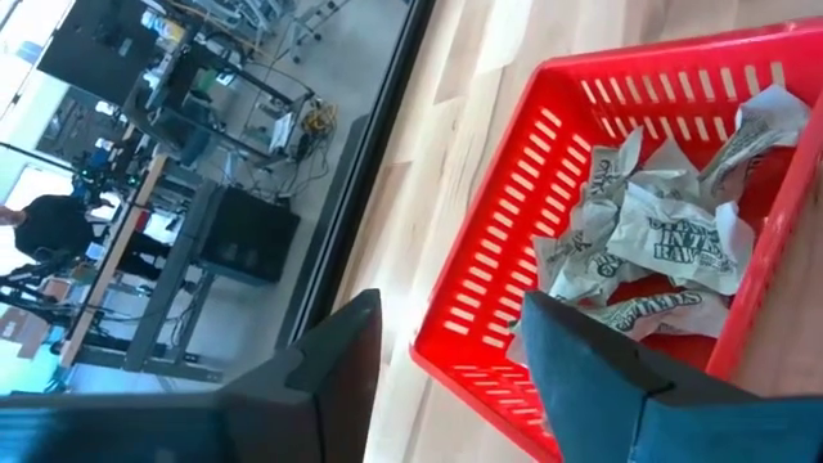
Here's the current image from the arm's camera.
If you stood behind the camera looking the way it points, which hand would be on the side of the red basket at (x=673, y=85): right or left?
right
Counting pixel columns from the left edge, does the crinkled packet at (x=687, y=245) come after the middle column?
yes
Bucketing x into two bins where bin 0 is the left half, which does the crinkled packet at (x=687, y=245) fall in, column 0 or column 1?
column 1
